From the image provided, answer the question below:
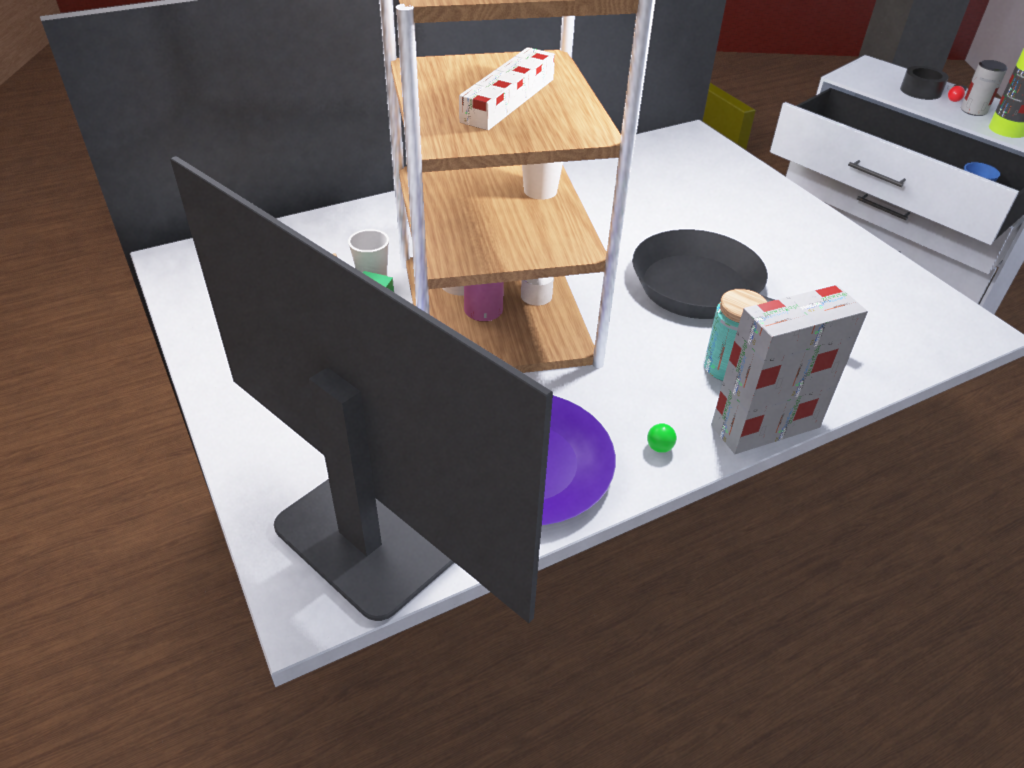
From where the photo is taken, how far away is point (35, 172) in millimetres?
3237

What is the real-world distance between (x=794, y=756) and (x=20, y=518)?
1.870 m

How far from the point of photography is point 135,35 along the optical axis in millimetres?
1291

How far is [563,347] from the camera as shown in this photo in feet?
4.324

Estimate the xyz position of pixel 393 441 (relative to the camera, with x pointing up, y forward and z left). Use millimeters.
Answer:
(-61, 863, 126)

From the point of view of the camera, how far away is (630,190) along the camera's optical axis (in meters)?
1.724

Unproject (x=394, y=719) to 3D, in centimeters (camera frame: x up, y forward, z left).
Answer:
(-68.9, 167.1, 24.1)

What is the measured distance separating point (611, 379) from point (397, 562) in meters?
0.467

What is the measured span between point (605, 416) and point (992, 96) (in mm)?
1557

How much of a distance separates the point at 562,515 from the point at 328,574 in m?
0.306

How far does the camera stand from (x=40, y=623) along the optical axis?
180.6 centimetres

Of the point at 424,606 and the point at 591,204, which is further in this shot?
the point at 591,204

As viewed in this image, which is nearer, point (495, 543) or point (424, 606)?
point (495, 543)

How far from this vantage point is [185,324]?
1.361m

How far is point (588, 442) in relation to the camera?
117.5 cm

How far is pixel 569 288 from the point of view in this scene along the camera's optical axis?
1435mm

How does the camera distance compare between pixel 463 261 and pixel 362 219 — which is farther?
pixel 362 219

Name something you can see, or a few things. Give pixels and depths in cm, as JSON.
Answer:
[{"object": "box", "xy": [505, 88], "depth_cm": 108.2}, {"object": "cylinder", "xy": [537, 291], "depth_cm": 137.5}]
